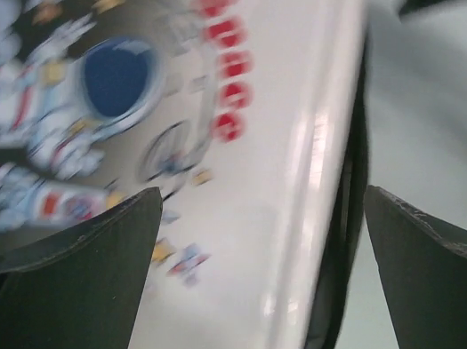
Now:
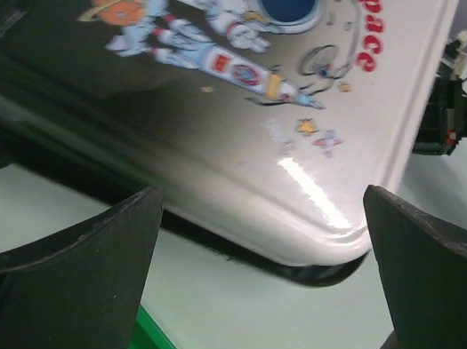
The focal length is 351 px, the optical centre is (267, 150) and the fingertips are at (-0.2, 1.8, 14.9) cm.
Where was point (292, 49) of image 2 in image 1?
[129, 150]
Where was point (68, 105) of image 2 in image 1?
out of view
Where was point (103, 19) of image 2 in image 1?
out of view
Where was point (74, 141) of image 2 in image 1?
out of view
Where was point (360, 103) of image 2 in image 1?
[226, 192]
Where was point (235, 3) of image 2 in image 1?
[60, 118]
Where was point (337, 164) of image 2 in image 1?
[205, 291]
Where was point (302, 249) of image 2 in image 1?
out of view
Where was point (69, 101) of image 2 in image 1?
out of view
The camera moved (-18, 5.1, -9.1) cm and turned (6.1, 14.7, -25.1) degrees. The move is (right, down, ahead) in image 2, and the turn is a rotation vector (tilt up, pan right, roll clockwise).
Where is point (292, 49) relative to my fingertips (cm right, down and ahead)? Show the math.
In image 1: (129, 150)
Lens distortion: small
Corrected for the turn = (129, 150) rotated by (-6.1, -14.7, 25.1) degrees = (22, 101)
Parallax in x = 22 - 292 = -270 px
Pixels from centre = 22 - 267 = -245 px
Depth = (focal length · move right - pixels from centre · move ahead) / parallax = (351 · (-18) - (-245) · (-9.1)) / (-270) = (-6318 - 2229.5) / (-270) = -8547.5 / (-270) = 31.7 cm
Right of the camera = (x - centre x) · depth / focal length = (292 - 267) · 31.7 / 351 = 2.3 cm
Down from the camera = (y - centre y) · depth / focal length = (49 - 150) · 31.7 / 351 = -9.1 cm
Offset = (right, down, depth) - fingertips = (2.3, -9.1, 31.7) - (-0.2, 1.8, 14.9) = (2.5, -10.9, 16.8) cm
Between the fingers? no
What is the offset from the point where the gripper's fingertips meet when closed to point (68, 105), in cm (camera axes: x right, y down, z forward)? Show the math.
In image 1: out of view, so can't triangulate
Depth by eye ≈ 24.2 cm
Right of the camera ≈ -13.9 cm
Down from the camera ≈ -3.1 cm
Offset = (right, down, depth) - fingertips = (-13.9, -3.1, 24.2) - (-0.2, 1.8, 14.9) = (-13.7, -4.9, 9.3) cm
Between the fingers? no
